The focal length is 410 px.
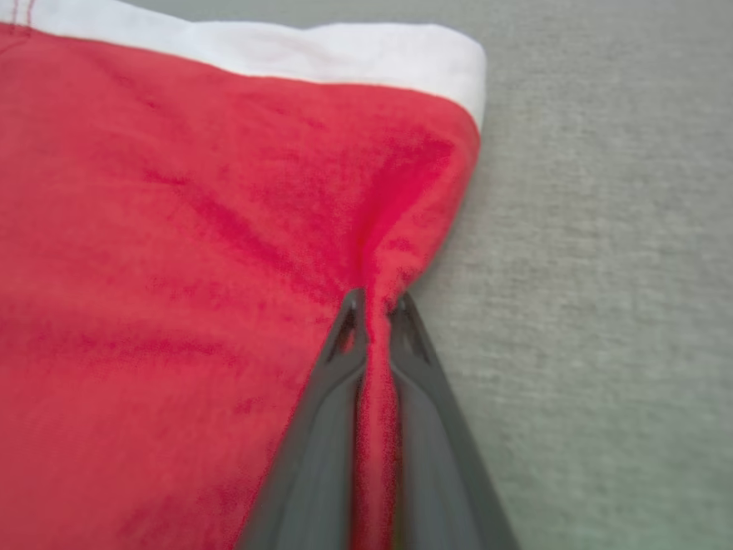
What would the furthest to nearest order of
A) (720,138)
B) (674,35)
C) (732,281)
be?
(674,35) > (720,138) > (732,281)

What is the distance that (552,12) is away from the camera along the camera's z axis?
159mm

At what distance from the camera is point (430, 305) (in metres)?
0.094

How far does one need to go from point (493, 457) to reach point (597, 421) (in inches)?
0.83

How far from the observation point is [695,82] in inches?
4.74

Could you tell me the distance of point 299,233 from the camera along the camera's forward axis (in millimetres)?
106

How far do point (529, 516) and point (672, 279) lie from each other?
60 millimetres

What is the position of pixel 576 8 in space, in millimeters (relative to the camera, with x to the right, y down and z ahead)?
(84, -107, 158)

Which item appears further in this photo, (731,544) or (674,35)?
(674,35)

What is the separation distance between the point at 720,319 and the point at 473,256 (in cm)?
5.3

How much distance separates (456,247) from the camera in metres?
0.102

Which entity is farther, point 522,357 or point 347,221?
point 347,221

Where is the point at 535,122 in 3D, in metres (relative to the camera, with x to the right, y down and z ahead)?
(0.051, -0.046, 0.122)

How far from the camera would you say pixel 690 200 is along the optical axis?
0.097m

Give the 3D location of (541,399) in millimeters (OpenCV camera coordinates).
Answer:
(35, 25, 79)

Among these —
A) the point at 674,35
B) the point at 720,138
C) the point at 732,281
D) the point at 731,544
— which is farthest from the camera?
the point at 674,35

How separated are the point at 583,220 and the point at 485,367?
4.6 cm

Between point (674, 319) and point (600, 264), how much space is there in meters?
0.019

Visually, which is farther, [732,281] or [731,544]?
[732,281]

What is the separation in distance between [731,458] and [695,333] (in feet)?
0.080

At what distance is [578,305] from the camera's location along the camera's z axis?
0.088 metres

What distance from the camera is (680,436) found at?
7.1 cm

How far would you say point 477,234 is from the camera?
0.337ft
